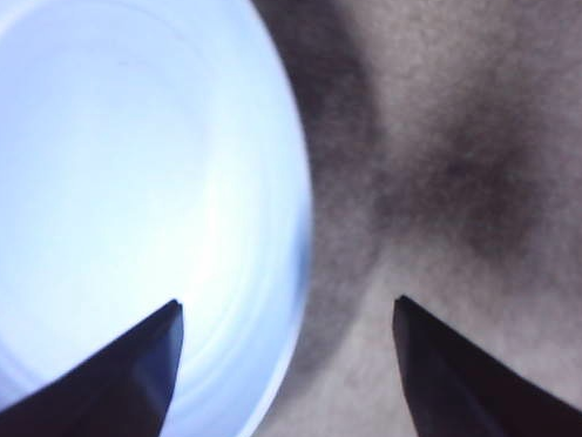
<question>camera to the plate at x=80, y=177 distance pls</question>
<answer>Approximately 19.3 centimeters</answer>
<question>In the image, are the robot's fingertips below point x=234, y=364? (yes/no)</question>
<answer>No</answer>
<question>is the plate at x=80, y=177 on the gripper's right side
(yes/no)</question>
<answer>No</answer>
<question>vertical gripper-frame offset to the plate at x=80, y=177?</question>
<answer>0.5 centimeters up</answer>
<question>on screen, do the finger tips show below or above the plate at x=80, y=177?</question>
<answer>Below</answer>
